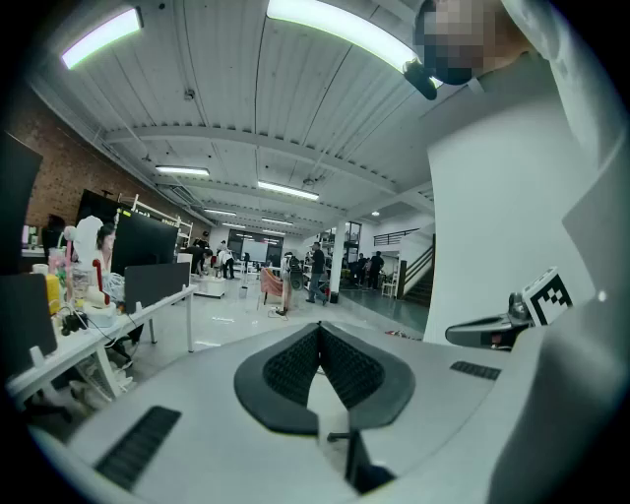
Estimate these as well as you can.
- Give the depth of point <281, 161> relative to the camera. Report lengths in m. Digits only.
= 2.46
- Which of point <322, 317> and point <266, 230> is the camera farther from?
= point <266, 230>
- I'd like the distance from the camera to point <349, 218>. Report lengths in m. Digits only.
= 4.29
